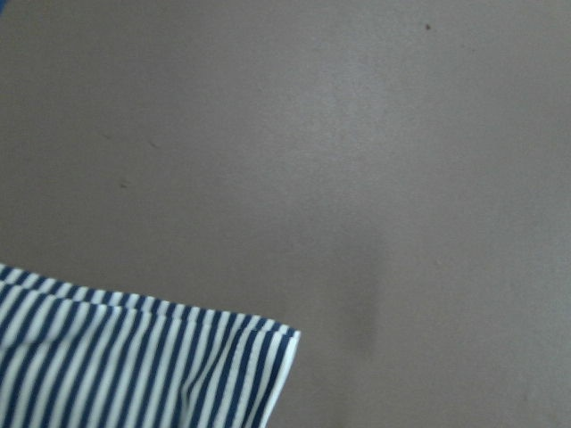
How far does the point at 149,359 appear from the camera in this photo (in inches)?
6.15

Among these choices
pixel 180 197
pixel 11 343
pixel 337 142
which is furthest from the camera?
pixel 337 142

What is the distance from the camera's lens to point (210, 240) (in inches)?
7.01

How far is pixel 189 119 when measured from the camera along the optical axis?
0.598 ft

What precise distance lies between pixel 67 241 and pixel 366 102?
15.2 cm

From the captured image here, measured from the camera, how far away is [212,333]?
0.168m

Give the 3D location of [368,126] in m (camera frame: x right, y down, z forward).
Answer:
(0.041, -0.044, 0.210)

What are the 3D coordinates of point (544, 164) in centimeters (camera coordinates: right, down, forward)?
(15.3, -2.9, 24.4)

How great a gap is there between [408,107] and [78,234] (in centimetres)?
17.0

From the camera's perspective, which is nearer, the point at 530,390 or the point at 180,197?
the point at 180,197

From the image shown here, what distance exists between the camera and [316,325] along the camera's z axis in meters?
0.188

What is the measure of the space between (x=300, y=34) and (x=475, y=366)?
0.623 ft

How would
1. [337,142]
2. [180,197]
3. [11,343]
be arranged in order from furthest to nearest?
[337,142], [180,197], [11,343]

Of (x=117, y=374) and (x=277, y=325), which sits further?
(x=277, y=325)

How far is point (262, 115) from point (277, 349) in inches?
4.13

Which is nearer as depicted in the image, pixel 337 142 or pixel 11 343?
pixel 11 343

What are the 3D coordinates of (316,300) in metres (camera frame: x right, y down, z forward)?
(0.014, 0.040, 0.189)

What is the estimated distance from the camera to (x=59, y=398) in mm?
144

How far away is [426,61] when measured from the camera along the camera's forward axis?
226 millimetres

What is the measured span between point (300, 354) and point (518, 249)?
138mm

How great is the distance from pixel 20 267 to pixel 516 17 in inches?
11.57

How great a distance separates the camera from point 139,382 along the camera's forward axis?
0.503ft

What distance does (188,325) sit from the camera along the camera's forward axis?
16.5 cm
